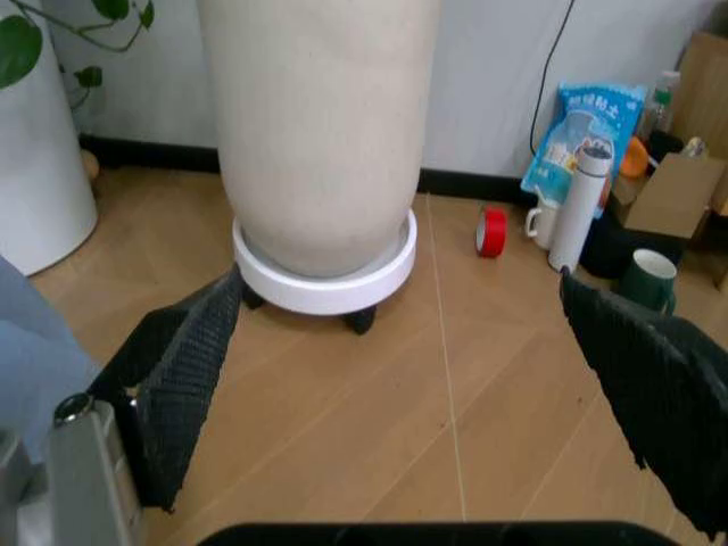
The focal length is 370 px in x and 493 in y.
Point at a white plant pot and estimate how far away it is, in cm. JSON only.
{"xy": [324, 125], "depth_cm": 52.7}
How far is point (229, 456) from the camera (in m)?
0.55
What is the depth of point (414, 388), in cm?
65.5
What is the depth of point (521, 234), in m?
1.02
